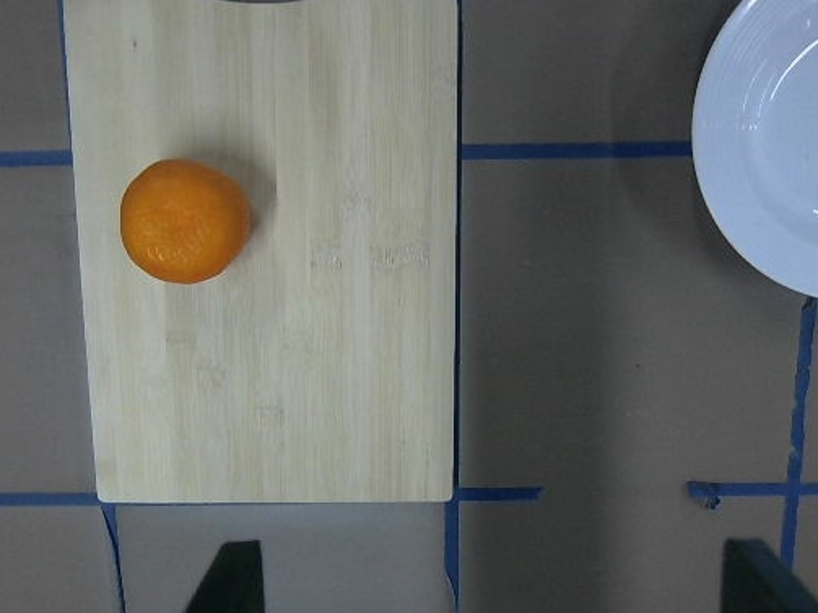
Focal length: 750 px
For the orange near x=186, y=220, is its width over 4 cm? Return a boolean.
true
